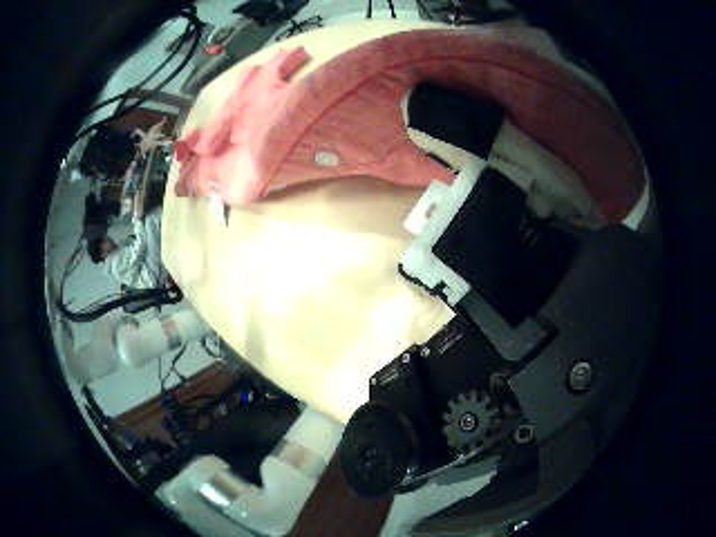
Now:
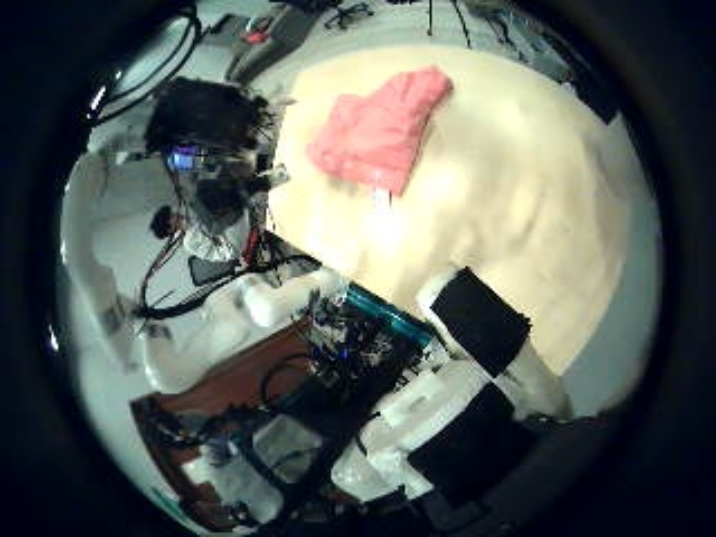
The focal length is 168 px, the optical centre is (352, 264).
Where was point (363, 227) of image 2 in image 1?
[204, 263]
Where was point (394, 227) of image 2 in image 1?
[222, 264]
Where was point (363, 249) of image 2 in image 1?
[208, 289]
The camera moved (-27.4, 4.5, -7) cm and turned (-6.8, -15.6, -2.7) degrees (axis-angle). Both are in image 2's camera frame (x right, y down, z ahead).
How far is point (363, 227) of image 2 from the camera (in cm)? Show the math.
Match in image 1: (204, 263)
Lens distortion: too large to triangulate
Depth by eye ~ 45.6 cm
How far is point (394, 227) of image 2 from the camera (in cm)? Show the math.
Match in image 1: (222, 264)
Lens distortion: too large to triangulate
Depth by eye ~ 40.5 cm
